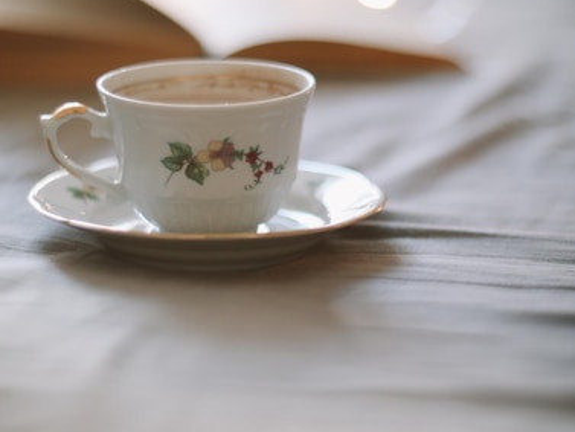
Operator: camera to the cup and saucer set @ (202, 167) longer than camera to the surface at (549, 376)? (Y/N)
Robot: Y
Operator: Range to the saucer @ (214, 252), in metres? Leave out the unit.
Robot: 0.656
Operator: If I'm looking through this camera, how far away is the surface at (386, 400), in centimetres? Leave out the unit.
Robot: 57.2
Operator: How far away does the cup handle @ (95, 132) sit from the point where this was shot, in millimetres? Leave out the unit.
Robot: 727
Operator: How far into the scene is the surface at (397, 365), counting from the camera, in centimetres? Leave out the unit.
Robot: 59.1
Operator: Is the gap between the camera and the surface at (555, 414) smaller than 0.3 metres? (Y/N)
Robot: N
